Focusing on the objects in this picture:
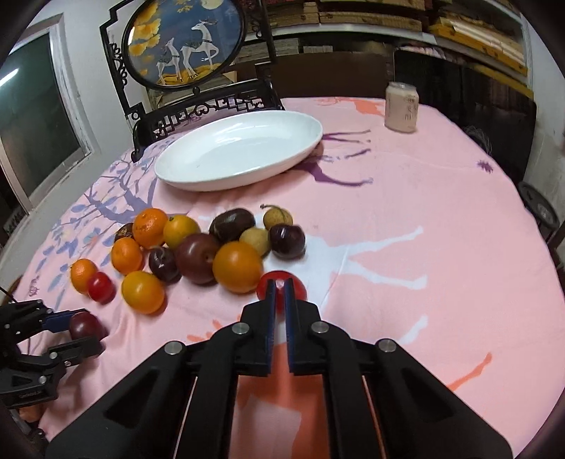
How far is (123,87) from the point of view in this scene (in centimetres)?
35.2

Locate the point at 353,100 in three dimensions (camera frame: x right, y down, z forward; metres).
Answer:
(0.201, -0.353, 0.490)

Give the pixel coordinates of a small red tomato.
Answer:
[298,288]

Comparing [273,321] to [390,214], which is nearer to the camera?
[273,321]

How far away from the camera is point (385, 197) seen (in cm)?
20.5

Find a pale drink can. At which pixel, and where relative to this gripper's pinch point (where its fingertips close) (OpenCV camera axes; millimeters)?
(402, 107), offset (214, -253, 162)

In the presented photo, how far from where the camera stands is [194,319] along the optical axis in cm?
14.5

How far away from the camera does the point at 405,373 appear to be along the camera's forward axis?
0.050m

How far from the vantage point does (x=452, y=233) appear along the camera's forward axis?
156 millimetres

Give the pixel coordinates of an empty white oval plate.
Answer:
(240, 154)

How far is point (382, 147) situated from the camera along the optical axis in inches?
11.14

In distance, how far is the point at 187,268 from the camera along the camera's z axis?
0.151m

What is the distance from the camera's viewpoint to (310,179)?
24.8cm

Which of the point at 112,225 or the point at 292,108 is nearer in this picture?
the point at 112,225

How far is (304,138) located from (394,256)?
0.722 feet

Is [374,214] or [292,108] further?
[292,108]

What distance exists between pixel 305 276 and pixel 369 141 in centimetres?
25.4

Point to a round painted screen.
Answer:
(184, 39)

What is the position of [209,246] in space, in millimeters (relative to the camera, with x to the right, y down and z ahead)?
(-52, 12, 156)

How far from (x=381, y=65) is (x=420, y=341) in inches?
46.49

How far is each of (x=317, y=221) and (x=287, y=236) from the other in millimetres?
50
